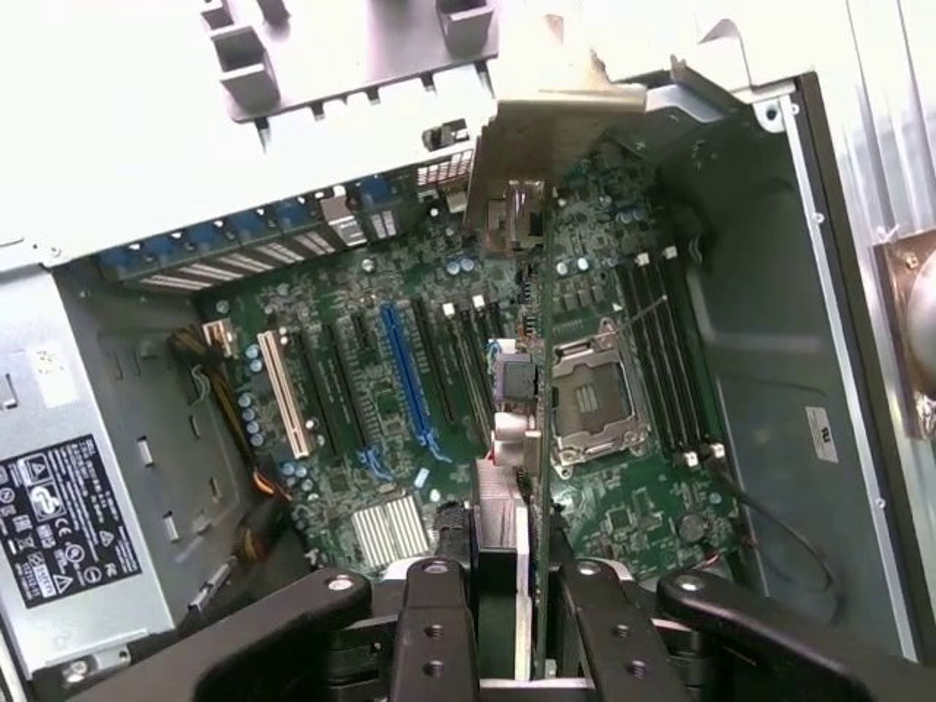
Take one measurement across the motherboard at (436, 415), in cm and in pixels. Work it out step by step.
Physical size ≈ 31.0 cm
Edges: (266, 466), (696, 338)
Size in pixels = √((696 − 266)² + (466 − 338)²) = 449 px
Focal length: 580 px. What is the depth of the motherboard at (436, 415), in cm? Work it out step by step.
Depth = focal length × physical size ÷ size in pixels = 580 × 31.0 ÷ 449 = 40.0 cm
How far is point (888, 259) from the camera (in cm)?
43.9
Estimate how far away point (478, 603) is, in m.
0.118
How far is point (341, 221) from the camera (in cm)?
29.3
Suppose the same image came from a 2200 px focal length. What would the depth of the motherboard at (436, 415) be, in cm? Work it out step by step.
Depth = focal length × physical size ÷ size in pixels = 2200 × 31.0 ÷ 449 = 151.9 cm
